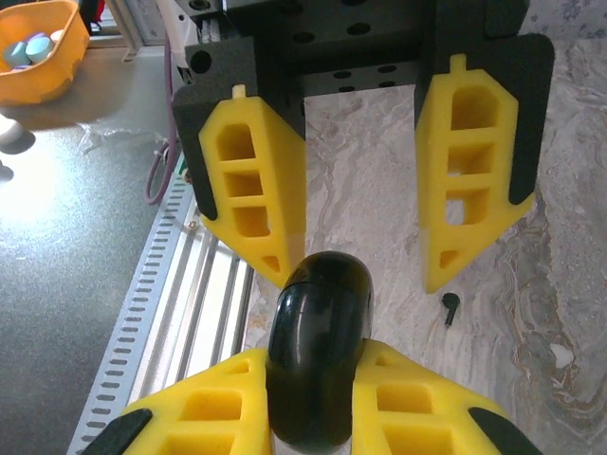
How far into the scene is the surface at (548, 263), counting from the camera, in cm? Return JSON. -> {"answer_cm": 38.1}
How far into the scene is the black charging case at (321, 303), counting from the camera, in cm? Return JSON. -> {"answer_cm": 7.8}
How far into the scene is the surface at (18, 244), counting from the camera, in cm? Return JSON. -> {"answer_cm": 45.6}
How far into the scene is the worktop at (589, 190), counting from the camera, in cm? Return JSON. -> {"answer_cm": 43.0}
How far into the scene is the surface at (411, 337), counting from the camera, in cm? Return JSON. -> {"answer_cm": 34.9}
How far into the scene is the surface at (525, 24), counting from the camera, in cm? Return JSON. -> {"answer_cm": 64.4}
